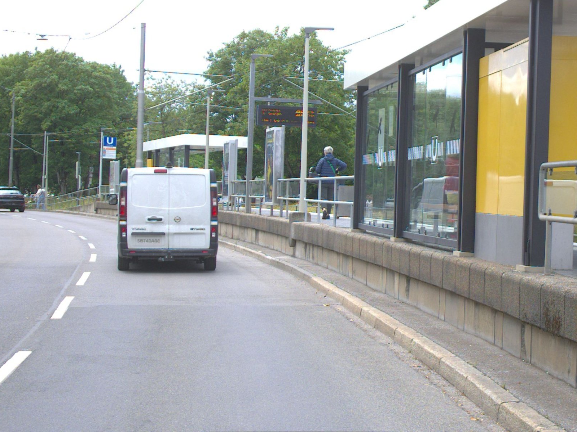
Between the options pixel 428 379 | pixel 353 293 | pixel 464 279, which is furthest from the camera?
pixel 353 293

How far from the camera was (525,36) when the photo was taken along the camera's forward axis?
12581mm

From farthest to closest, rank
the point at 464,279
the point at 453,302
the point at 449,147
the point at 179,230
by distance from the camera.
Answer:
the point at 179,230 > the point at 449,147 > the point at 453,302 > the point at 464,279

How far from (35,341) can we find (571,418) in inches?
258

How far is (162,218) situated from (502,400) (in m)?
14.0

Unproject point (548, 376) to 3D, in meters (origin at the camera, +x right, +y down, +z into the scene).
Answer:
(1.97, 1.21, 9.38)

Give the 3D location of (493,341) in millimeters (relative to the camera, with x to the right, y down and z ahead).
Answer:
(1876, 1142, 11314)

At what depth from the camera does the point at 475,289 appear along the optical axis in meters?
11.7

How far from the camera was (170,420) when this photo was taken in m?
8.40

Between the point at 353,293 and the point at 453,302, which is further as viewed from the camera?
the point at 353,293

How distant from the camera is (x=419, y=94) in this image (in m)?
16.1

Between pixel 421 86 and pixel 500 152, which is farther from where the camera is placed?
pixel 421 86

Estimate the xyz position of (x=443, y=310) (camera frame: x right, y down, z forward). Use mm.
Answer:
(1715, 1043, 13648)

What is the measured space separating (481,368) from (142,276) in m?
12.9

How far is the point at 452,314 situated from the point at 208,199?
9567mm

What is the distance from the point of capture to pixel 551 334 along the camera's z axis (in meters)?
9.12

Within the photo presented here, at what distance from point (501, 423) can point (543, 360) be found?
64.2 inches

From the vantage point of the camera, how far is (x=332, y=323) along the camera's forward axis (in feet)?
48.2

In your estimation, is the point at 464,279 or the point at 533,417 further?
the point at 464,279

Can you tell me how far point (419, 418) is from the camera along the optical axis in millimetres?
8518

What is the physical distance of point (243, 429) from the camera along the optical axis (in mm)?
8198

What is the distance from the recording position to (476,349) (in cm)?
1107

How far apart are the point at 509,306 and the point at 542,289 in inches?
34.9
